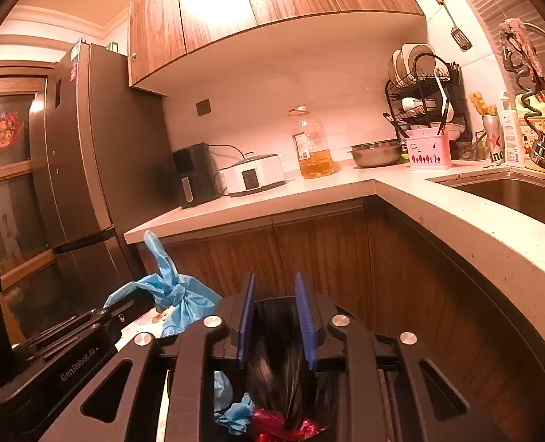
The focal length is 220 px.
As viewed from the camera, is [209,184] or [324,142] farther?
[209,184]

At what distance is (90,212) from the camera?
68.0 centimetres

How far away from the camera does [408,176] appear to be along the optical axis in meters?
0.533

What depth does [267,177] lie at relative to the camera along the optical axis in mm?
936

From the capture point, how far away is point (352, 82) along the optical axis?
1019 mm

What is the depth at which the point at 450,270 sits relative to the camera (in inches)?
10.66

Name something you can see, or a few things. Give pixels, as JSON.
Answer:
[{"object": "sink", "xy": [512, 194]}, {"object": "fridge", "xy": [75, 168]}, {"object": "black bag", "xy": [279, 350]}]

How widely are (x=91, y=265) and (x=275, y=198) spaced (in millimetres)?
872

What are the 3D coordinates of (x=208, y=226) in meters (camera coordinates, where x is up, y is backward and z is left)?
(-0.018, -0.741, 0.216)

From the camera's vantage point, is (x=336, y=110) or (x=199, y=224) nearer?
(x=199, y=224)

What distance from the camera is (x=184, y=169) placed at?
3.432 ft

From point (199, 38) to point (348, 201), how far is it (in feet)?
3.177

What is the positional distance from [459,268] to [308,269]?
53.3 centimetres

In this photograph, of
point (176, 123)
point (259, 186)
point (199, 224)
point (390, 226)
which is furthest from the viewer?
point (176, 123)

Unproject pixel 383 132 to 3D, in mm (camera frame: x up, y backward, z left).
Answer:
(491, -1073, -613)

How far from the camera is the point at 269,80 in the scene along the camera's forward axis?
1.088m

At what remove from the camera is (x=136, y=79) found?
0.831m

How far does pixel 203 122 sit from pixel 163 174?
0.385 metres
